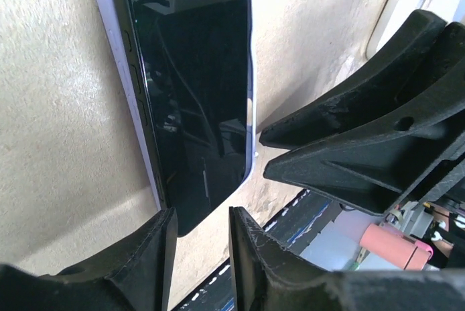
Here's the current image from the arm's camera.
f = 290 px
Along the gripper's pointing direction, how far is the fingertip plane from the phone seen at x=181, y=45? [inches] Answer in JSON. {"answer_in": 1.3}
